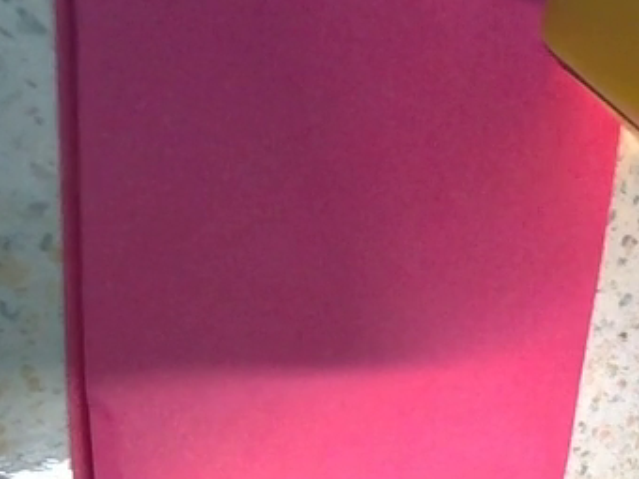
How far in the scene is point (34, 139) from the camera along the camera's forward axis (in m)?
0.076

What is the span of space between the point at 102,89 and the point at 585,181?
8.4 centimetres

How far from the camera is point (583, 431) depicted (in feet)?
0.489

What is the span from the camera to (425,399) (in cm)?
11.9

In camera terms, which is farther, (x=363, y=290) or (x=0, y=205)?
(x=363, y=290)

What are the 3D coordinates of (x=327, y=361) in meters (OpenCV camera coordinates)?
(0.001, 0.018, 0.105)

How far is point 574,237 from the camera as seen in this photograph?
5.11 inches

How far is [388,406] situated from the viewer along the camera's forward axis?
11.5 cm

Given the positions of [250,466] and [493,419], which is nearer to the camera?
[250,466]

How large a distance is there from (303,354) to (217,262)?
0.020m

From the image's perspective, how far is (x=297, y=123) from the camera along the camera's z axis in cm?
9.3

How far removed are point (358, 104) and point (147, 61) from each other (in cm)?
2.9

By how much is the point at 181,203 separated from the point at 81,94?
1.6 cm

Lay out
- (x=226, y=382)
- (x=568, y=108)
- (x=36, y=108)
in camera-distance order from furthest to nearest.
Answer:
(x=568, y=108), (x=226, y=382), (x=36, y=108)

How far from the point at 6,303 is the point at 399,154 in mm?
54

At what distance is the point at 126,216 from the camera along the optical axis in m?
0.083

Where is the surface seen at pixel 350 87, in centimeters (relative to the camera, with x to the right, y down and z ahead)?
(0.4, -1.9, 9.6)

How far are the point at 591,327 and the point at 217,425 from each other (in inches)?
3.14

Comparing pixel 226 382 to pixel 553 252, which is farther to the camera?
pixel 553 252

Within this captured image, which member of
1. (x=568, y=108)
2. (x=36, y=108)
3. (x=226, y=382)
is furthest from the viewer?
(x=568, y=108)

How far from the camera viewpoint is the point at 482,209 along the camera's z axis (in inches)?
4.52

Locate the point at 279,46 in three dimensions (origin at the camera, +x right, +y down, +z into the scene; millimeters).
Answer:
(-5, -23, 89)

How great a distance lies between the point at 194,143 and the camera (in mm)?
86
